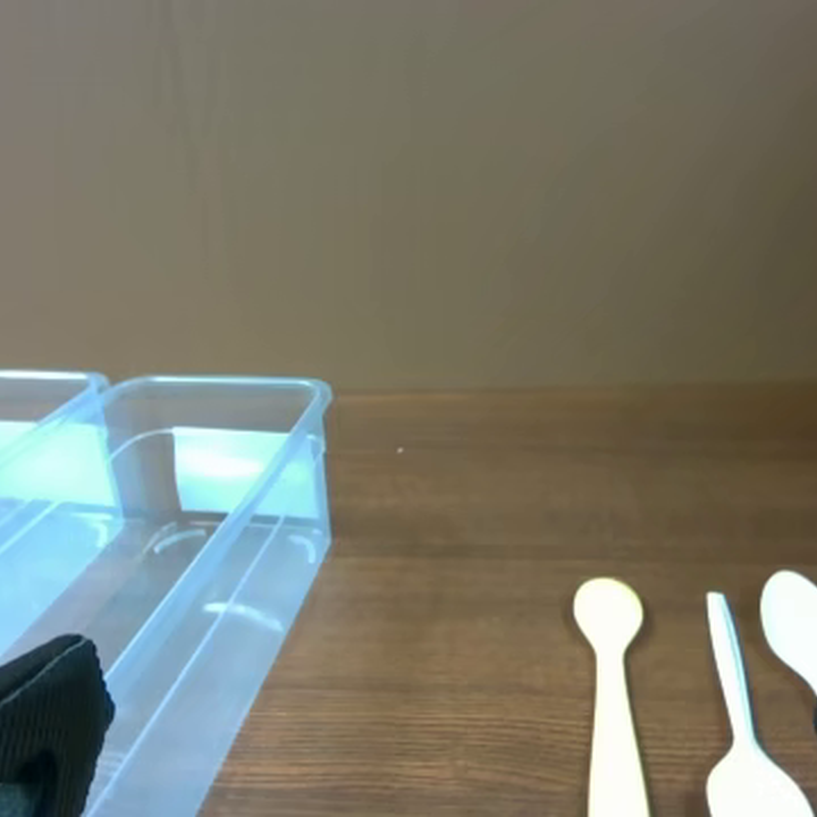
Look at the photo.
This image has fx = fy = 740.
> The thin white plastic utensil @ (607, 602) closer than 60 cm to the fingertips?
yes
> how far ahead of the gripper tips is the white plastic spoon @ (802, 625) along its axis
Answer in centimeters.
20.3 cm
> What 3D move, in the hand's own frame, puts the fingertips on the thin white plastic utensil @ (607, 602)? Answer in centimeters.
right: 7.4 cm / down: 17.7 cm / forward: 23.0 cm
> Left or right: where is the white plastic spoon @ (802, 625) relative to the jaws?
right
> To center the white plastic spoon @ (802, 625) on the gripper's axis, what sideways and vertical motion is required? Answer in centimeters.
right: 16.1 cm / down: 16.8 cm
